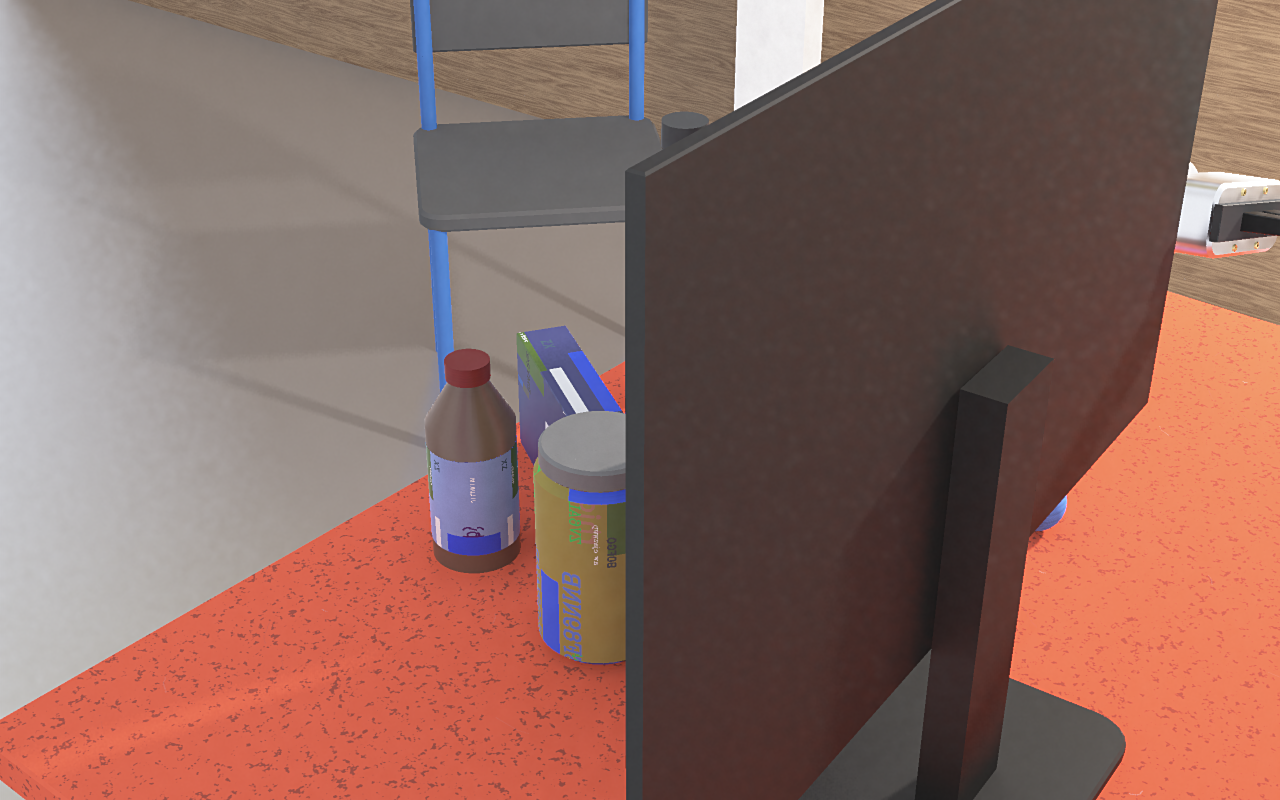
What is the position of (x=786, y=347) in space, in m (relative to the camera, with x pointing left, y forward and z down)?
(-0.056, 0.665, -0.020)

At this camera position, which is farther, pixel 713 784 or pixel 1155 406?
pixel 1155 406

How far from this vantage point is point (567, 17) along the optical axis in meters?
3.07

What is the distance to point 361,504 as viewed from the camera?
2.90 m

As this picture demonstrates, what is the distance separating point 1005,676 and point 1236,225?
356mm

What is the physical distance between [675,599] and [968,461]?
0.25 m

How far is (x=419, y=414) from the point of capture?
10.345 ft

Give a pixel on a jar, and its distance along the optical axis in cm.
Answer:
[582, 536], 103.8 cm

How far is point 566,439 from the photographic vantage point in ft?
3.45

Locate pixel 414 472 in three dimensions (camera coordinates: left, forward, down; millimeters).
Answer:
(390, 2983, 125)

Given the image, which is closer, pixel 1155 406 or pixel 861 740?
pixel 861 740

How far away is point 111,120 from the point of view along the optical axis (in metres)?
4.43

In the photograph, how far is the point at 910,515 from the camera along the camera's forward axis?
0.83 meters

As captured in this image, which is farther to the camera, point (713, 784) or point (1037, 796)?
point (1037, 796)

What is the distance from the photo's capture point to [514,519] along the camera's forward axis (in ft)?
3.86

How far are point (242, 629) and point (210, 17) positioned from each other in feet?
14.11

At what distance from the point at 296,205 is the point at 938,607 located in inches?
128.24

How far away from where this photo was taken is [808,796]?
976 mm
